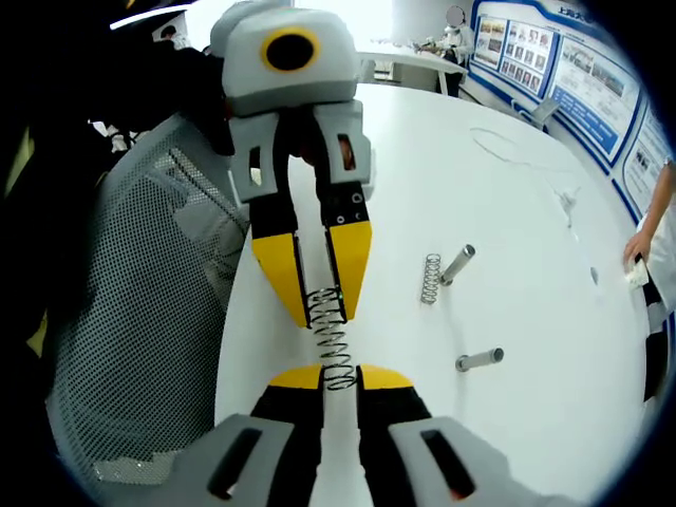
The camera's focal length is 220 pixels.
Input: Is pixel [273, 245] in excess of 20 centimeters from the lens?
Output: No
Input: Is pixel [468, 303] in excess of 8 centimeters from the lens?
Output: Yes
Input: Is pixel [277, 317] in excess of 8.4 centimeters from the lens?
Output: Yes
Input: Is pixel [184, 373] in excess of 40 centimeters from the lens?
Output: No
